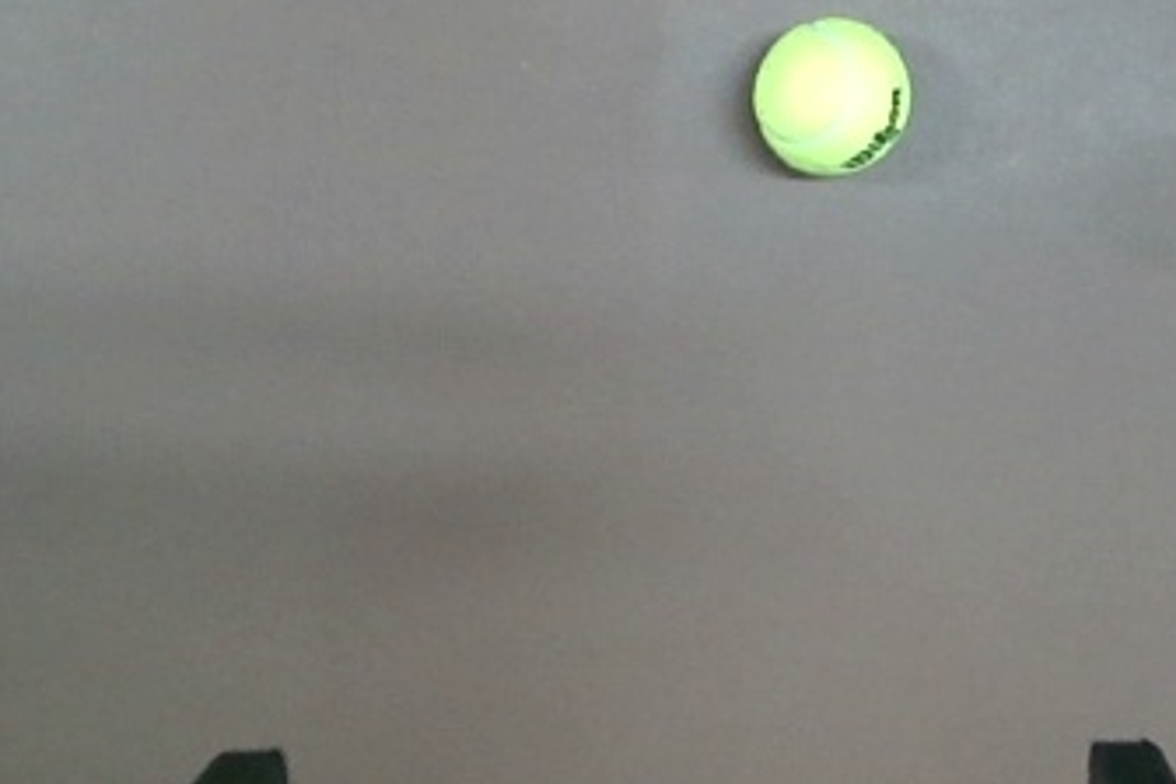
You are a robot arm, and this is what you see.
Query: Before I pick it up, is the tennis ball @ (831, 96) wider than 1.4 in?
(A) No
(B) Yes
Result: (B)
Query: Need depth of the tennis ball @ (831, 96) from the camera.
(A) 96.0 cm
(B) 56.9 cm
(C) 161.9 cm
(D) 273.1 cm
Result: (B)
